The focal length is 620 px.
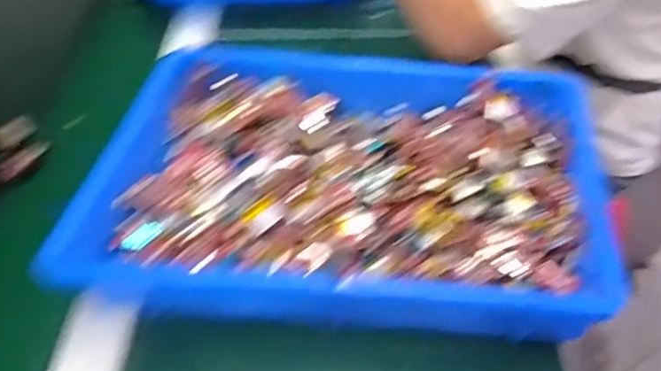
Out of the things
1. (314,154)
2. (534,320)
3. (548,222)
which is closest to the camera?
(534,320)

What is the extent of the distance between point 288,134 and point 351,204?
0.095 m

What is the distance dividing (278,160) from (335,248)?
115 millimetres

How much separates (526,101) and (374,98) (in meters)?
0.139

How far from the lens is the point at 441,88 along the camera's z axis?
21.52 inches

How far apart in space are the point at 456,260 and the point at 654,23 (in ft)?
1.438

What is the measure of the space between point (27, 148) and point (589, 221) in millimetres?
471

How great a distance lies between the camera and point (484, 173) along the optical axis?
19.19 inches

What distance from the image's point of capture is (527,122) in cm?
51.2

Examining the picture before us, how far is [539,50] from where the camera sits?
58.9 centimetres

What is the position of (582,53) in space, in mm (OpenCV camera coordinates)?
(313, -164, 724)

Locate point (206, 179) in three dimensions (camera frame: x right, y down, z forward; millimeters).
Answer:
(-97, -6, 527)

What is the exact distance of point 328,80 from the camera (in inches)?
22.50

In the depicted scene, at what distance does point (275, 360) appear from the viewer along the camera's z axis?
50.5 cm

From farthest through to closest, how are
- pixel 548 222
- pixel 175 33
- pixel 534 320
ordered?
pixel 175 33 → pixel 548 222 → pixel 534 320

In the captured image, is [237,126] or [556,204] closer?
[556,204]

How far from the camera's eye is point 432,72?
1.792 feet

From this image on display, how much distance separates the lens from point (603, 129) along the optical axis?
0.754 m

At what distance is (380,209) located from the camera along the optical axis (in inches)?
18.97

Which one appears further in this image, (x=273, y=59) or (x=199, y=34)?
(x=199, y=34)

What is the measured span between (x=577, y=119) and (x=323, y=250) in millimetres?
245

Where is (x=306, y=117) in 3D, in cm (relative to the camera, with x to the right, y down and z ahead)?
(-2.0, -6.2, 56.0)

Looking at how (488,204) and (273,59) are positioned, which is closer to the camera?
(488,204)
